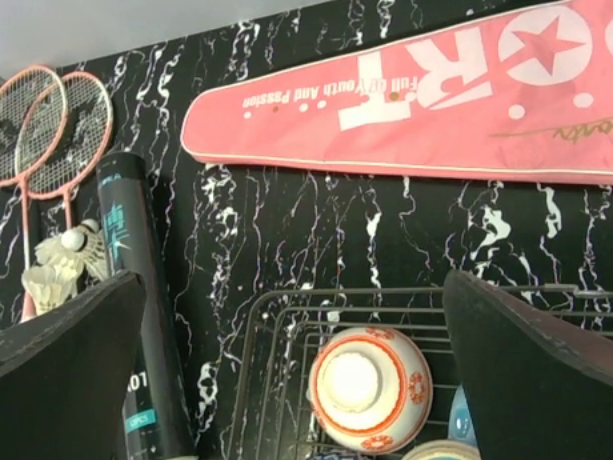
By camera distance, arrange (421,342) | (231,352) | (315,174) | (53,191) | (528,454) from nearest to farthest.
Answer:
(528,454) < (421,342) < (231,352) < (315,174) < (53,191)

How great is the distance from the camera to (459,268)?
0.517m

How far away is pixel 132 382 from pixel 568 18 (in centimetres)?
60.0

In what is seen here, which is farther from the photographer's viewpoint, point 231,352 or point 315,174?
point 315,174

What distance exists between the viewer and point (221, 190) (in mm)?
669

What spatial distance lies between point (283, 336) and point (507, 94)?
35.0 cm

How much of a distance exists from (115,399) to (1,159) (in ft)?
2.976

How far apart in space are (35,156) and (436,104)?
64.8 cm

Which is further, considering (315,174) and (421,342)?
(315,174)

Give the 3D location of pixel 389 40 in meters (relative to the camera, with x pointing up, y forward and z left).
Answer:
(0.238, 0.649, -0.104)

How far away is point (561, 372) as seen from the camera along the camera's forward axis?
0.085 metres

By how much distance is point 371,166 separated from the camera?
1.914 feet

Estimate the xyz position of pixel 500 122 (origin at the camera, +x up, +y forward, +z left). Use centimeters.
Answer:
(11.2, 53.8, -20.1)

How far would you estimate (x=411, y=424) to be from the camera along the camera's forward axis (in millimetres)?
437

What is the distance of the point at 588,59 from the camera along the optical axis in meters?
0.524

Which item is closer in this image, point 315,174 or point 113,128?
point 315,174

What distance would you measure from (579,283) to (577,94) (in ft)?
0.629

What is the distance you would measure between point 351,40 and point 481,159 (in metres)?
0.259

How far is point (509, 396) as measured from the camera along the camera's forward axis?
106mm

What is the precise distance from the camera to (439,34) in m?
0.611

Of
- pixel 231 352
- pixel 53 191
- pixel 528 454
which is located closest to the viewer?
pixel 528 454

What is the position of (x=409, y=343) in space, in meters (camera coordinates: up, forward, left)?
(-0.100, 0.466, -0.091)

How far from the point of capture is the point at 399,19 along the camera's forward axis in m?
0.660
